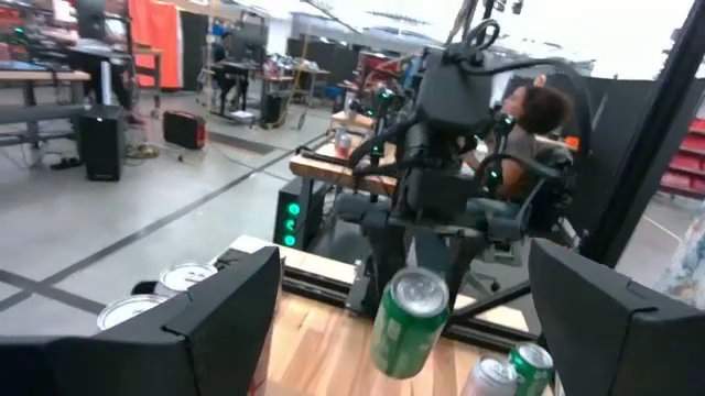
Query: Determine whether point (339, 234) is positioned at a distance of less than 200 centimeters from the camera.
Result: No
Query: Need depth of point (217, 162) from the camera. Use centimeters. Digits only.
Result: 410.9
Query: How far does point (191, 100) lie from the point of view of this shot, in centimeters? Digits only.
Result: 561.5
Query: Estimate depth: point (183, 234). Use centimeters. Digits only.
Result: 256.6
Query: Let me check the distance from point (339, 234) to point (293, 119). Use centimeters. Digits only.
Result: 393.3
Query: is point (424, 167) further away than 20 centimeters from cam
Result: Yes
